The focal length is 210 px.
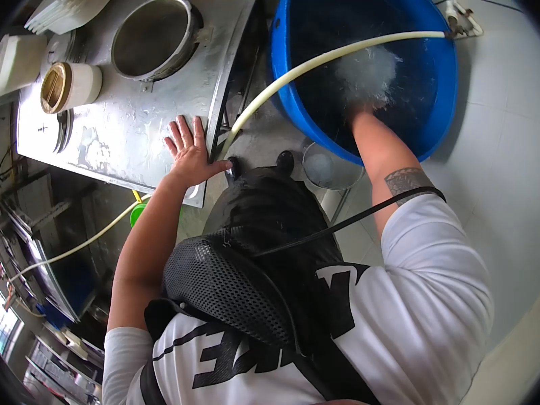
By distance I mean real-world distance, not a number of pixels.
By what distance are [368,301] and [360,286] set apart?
2.1cm

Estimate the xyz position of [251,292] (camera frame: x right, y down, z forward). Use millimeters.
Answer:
(-15, 73, 157)

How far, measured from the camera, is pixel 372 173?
1.047ft

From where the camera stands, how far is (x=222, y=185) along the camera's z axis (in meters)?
1.356

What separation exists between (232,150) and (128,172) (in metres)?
0.768

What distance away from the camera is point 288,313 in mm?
138

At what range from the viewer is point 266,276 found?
16.6cm

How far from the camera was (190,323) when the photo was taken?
0.178 m

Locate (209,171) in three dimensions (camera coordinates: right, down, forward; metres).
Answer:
(-0.137, -0.070, 0.456)

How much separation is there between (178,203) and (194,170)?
8.4cm

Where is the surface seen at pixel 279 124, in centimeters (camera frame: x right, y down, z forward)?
(5.6, -46.5, 118.4)

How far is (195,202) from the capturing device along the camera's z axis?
528 mm

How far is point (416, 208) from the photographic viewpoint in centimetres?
19.3

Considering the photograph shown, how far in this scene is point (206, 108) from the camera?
438mm

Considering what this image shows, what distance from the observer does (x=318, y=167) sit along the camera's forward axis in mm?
1053

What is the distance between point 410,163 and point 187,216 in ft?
4.859
